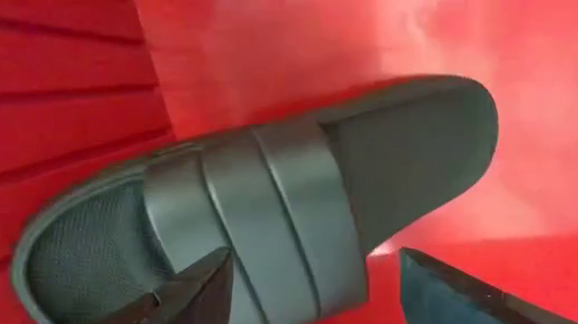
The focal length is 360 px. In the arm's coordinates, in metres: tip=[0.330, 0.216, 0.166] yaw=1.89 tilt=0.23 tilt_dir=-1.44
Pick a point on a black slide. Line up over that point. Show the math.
Black slide: at (265, 211)
Spot straight below the gripper: (351, 166)
Gap right in the image ≈ -0.025 m
Gap up in the image ≈ 0.006 m (as if seen from straight overhead; perspective puts the point's pixel below the landing spot)
Image right, in the arm's axes = (cos(yaw), sin(yaw)) = (cos(1.89), sin(1.89)) = (-0.314, 0.949)
Image up, in the arm's axes = (-sin(yaw), cos(yaw)) = (-0.949, -0.314)
Move = gap right × image right + gap up × image up = -0.025 × (-0.314, 0.949) + 0.006 × (-0.949, -0.314) = (0.002, -0.026) m
New position = tip + move = (0.330, 0.216) + (0.002, -0.026) = (0.332, 0.190) m
Distance to move = √(0.002² + (-0.026)²) = 0.026 m
Lined up already (within 0.02 m)? 0.026 ≥ 0.02, so no
